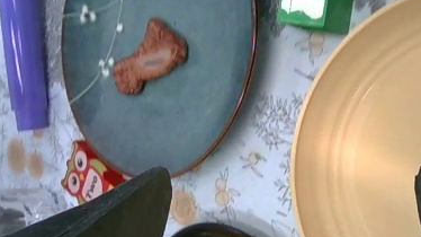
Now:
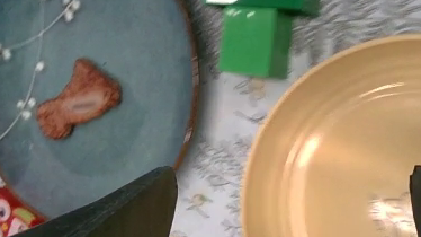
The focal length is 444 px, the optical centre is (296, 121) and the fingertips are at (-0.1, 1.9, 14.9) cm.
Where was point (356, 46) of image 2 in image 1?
out of view
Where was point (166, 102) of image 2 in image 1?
[226, 58]
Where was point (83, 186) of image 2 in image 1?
[149, 140]
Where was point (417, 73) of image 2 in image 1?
out of view
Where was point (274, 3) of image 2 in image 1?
out of view
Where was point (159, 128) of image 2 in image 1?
[219, 84]
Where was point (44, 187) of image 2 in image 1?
[115, 140]
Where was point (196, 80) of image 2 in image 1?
[255, 37]
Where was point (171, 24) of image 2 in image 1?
out of view
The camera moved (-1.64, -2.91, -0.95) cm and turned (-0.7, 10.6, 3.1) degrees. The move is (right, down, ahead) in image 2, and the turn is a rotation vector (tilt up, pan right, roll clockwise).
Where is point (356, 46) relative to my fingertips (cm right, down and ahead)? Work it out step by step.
Match in image 1: out of view, so can't triangulate
Depth: about 23.3 cm
Right of the camera = (x - centre x) * depth / focal length = (356 - 296) * 23.3 / 444 = 3.1 cm
Down from the camera = (y - centre y) * depth / focal length = (46 - 121) * 23.3 / 444 = -3.9 cm
From the fingertips = (right, down, depth) - fingertips = (3.1, -3.9, 23.3) - (-0.1, 1.9, 14.9) = (3.2, -5.8, 8.4) cm
Is that point where the fingertips would close? no
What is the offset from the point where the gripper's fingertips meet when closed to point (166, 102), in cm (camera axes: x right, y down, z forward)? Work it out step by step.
Match in image 1: (226, 58)
Lens distortion: small
With the camera's turn undone = (226, 58) rotated by (0.7, -10.6, -3.1) degrees = (134, 56)
Parallax in y = 56 - 102 = -46 px
Pixels from centre = 56 - 121 = -65 px
Depth = (focal length * move down - pixels from centre * move ahead) / parallax = (444 * (-2.91) - (-65) * (-0.95)) / (-46) = (-1292.04 - 61.75) / (-46) = -1353.79 / (-46) = 29.4 cm
Right of the camera = (x - centre x) * depth / focal length = (166 - 296) * 29.4 / 444 = -8.6 cm
Down from the camera = (y - centre y) * depth / focal length = (102 - 121) * 29.4 / 444 = -1.3 cm
From the fingertips = (right, down, depth) - fingertips = (-8.6, -1.3, 29.4) - (-0.1, 1.9, 14.9) = (-8.5, -3.2, 14.5) cm
Is that point where the fingertips would close? no
